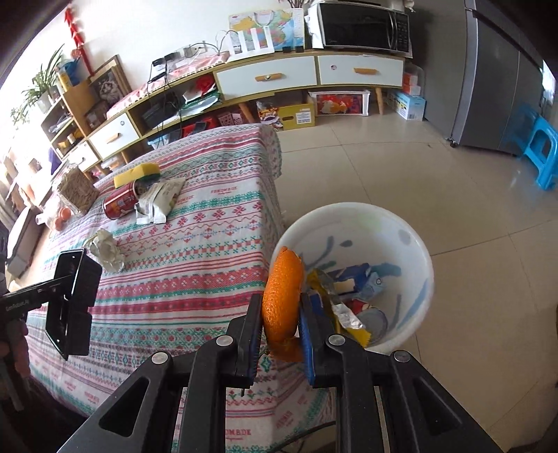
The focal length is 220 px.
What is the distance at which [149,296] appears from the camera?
0.737 feet

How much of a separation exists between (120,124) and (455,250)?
5.410 ft

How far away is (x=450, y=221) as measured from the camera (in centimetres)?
56.1

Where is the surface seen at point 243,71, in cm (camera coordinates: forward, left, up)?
(75.5, 17.3, 81.5)

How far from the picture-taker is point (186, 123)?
3.194 ft

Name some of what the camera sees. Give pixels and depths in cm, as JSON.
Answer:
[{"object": "orange peel", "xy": [283, 296], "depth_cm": 10.3}, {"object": "white bin", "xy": [412, 244], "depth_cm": 22.5}, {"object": "bench", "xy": [195, 244], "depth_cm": 25.7}]

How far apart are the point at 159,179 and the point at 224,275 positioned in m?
0.273

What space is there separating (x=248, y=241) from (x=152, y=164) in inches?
10.77

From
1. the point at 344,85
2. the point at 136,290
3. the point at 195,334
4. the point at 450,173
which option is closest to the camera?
the point at 195,334

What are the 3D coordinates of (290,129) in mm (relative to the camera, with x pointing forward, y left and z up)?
(980, -52, 590)

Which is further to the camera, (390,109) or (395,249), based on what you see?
(390,109)

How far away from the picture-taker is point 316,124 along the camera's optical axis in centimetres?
98.1

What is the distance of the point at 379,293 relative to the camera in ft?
1.056

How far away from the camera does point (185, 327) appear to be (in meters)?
0.199

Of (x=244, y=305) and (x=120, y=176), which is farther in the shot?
(x=120, y=176)

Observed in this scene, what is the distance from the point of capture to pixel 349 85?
0.839 meters

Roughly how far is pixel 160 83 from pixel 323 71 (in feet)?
2.699

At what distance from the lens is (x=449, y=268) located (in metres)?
0.483
